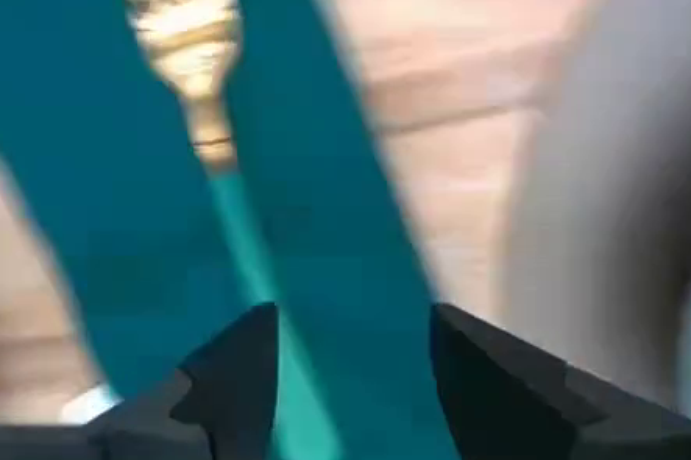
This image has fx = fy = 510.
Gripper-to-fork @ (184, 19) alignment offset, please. 50 millimetres left, 67 millimetres up
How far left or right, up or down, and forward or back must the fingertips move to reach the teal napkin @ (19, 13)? 106 millimetres left, 70 millimetres up, 80 millimetres forward
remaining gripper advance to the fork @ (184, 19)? 70 millimetres
